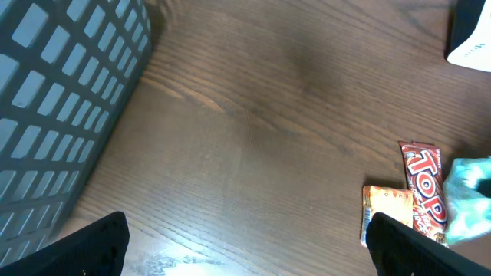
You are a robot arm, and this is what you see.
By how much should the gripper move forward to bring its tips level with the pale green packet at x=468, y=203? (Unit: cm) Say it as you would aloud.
Sixteen centimetres
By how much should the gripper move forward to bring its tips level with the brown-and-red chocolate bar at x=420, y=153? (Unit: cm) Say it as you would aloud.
Twenty-three centimetres
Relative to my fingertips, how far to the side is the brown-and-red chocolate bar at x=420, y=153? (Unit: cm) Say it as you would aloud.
Right twenty-four centimetres
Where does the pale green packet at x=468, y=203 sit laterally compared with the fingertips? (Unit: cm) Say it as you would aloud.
Right twenty-six centimetres
